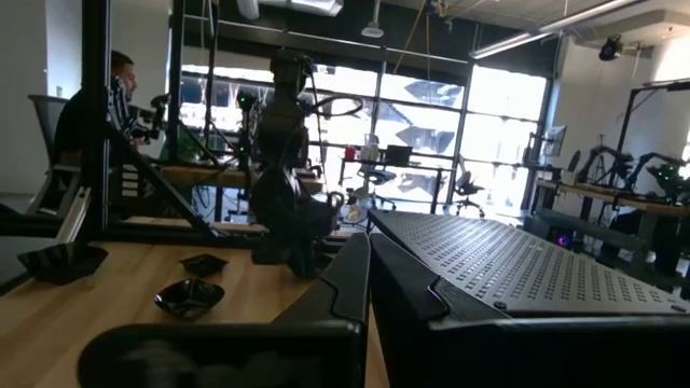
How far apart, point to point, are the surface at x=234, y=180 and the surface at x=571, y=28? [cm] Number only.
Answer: 492.0
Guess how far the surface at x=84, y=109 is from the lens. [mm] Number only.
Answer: 648
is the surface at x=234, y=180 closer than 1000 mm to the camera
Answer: No
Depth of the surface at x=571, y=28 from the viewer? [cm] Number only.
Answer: 449.5
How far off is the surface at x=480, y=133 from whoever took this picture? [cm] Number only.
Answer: 492.2
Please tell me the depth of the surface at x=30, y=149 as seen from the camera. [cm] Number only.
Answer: 329.6
